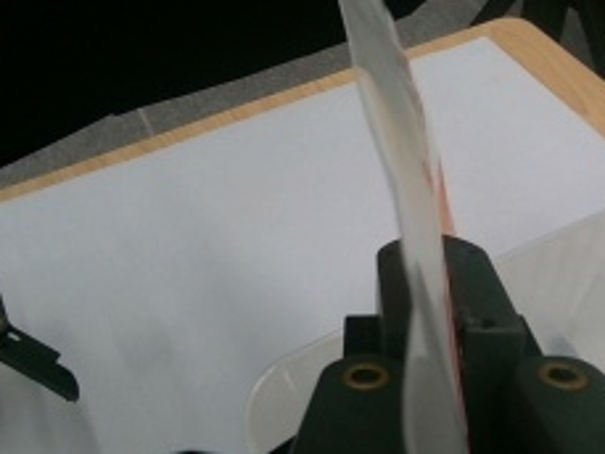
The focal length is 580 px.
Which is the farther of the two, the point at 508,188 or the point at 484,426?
the point at 508,188

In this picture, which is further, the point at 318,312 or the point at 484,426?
the point at 318,312

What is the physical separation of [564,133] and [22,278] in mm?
370

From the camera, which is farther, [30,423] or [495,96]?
[495,96]

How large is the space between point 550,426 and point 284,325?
0.896ft

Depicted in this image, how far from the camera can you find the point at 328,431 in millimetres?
62

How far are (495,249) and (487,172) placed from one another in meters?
0.065

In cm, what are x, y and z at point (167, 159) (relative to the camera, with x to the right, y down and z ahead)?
(-9.4, -4.8, 42.7)

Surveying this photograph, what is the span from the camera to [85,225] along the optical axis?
397 mm

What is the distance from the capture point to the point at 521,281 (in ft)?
0.777

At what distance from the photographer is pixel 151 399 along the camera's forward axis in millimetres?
312

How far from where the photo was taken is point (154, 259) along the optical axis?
14.60 inches

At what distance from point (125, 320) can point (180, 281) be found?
0.125ft

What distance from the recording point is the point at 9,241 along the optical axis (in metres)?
0.398

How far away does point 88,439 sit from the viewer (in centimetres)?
30.4

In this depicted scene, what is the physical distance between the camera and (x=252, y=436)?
0.199 m

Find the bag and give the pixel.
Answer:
(387, 80)

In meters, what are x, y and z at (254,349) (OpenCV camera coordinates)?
(-0.025, 0.068, 0.320)
